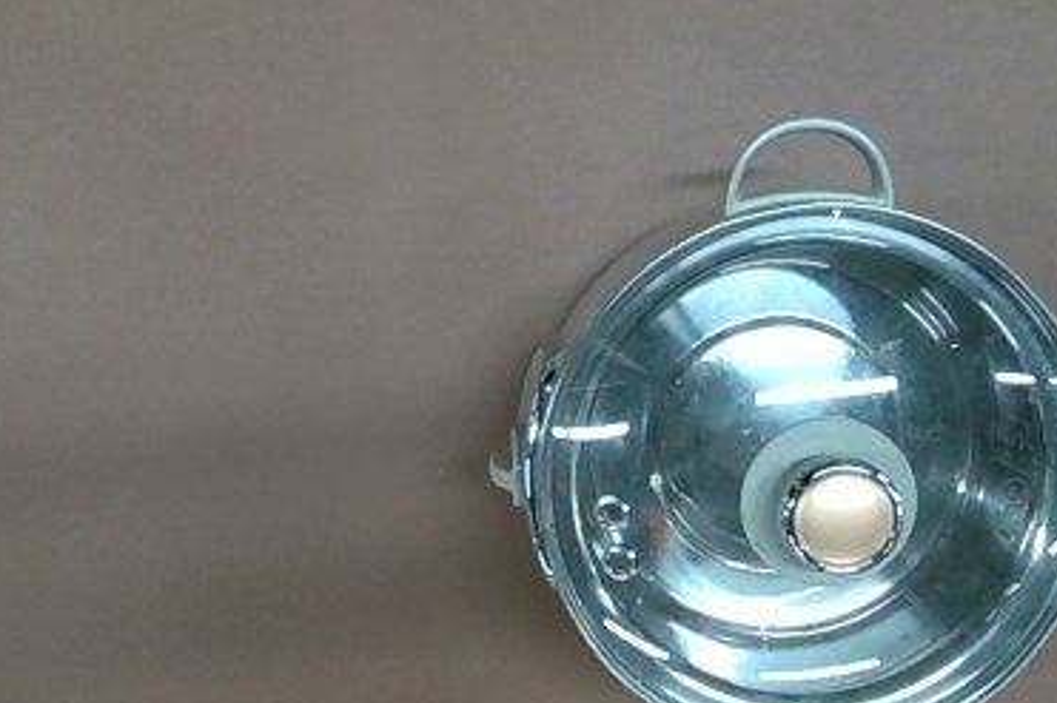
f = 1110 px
The true width of the lidded steel pot located at [816, 505] is 0.25 meters.
